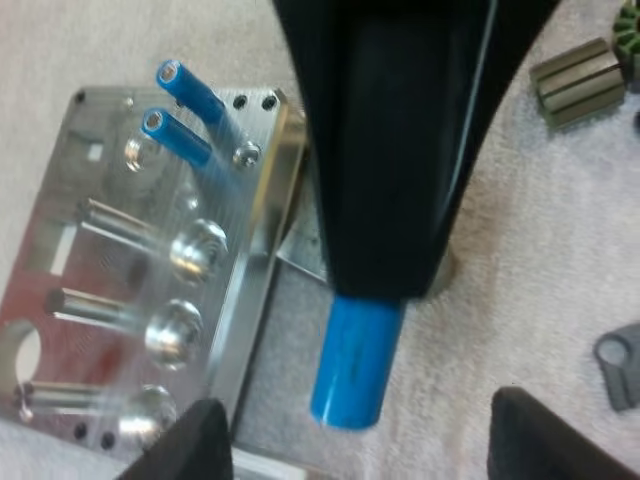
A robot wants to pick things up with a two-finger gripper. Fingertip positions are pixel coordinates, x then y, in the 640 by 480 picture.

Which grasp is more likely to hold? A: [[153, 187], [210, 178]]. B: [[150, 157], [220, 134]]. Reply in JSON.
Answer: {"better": "B", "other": "misses"}

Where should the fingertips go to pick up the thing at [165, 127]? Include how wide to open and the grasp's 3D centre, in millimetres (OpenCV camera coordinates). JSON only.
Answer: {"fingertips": [[144, 151], [227, 133]], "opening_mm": 61, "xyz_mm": [-91, -67, 378]}

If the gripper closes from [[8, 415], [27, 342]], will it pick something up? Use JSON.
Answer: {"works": false, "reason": "misses"}

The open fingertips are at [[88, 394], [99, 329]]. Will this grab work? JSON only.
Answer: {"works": false, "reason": "slips"}

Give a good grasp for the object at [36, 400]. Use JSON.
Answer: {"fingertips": [[59, 431], [70, 366]]}

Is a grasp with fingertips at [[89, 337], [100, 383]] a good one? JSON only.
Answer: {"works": false, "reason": "misses"}

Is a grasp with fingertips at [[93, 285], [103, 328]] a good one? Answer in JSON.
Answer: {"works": true}

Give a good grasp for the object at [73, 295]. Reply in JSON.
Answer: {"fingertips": [[84, 340], [102, 281]]}

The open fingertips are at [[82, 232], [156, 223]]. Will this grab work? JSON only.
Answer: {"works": true}

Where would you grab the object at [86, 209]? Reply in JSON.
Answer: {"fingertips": [[105, 255], [132, 198]]}

